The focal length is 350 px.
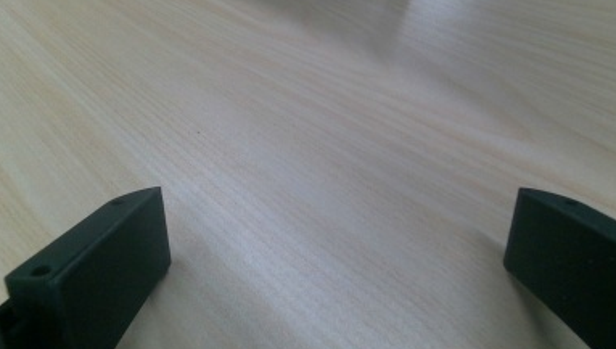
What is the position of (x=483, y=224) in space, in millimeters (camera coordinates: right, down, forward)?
(72, 21, 144)

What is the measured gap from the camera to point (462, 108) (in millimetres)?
193

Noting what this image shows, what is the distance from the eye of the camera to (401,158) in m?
0.17

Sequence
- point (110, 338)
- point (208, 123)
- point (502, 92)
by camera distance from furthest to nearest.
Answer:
point (502, 92), point (208, 123), point (110, 338)

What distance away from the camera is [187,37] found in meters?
0.23

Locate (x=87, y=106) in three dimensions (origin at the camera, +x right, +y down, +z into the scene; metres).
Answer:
(-0.115, -0.035, 0.180)

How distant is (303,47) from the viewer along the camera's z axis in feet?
0.74

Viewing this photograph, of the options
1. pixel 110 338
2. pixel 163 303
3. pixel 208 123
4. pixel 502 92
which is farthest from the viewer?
pixel 502 92

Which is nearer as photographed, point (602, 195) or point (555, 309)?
point (555, 309)

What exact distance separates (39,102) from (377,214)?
18.1 cm

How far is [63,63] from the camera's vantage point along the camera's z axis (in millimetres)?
204

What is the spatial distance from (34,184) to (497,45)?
0.914 ft

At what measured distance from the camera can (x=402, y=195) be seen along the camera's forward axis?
152 millimetres

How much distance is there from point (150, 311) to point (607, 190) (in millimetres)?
197

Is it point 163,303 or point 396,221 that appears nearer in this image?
point 163,303

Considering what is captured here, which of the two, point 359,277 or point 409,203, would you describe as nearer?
point 359,277

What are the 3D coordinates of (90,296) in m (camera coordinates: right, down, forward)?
(-0.042, 0.024, 0.066)

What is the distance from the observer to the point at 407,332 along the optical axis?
0.12 metres

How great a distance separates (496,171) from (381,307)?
0.09 metres

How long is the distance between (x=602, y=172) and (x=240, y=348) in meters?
0.18

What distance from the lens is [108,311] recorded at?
0.07 meters

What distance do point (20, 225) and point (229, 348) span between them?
97 mm

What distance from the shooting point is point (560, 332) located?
11.6 cm
